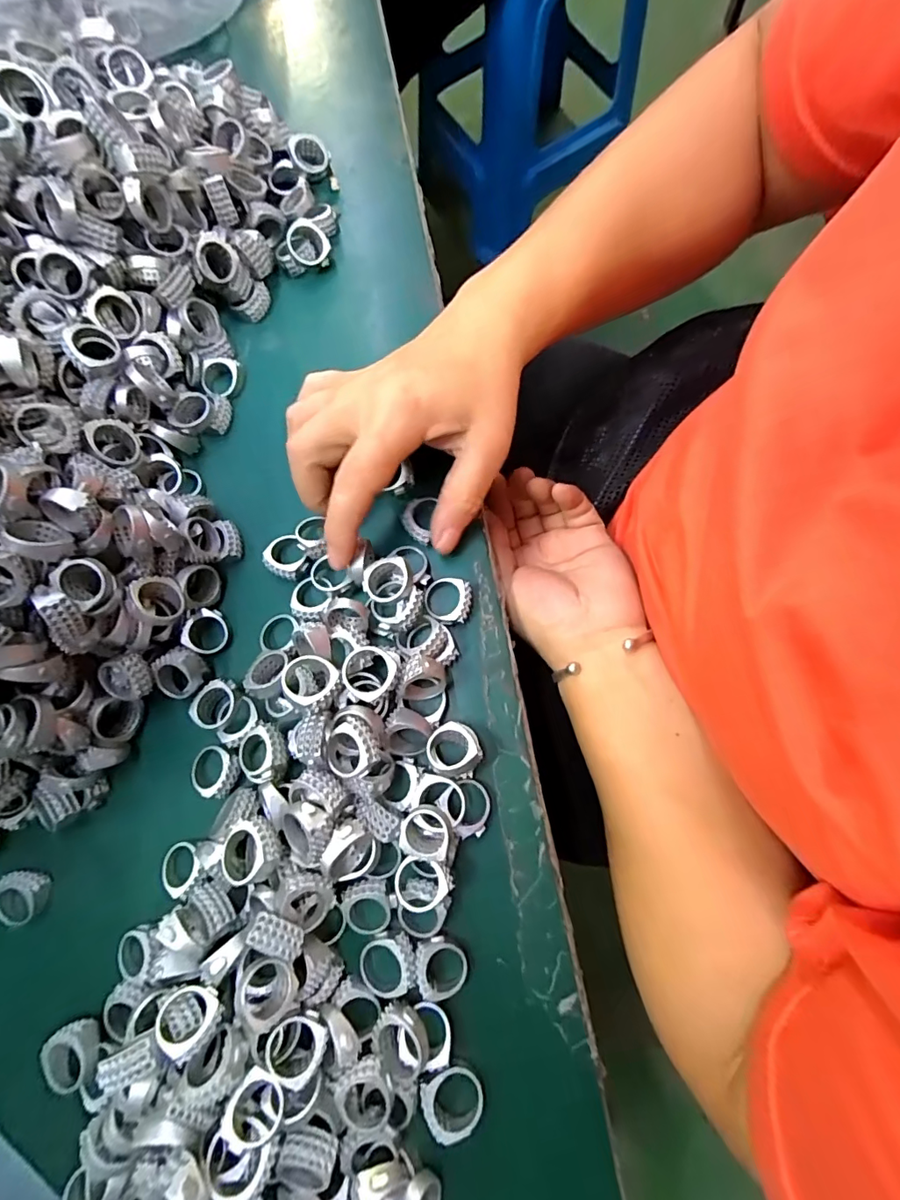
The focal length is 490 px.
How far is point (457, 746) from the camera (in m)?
0.22
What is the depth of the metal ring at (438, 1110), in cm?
20.2
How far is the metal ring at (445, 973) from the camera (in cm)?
21.3
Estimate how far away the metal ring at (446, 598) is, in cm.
24.9
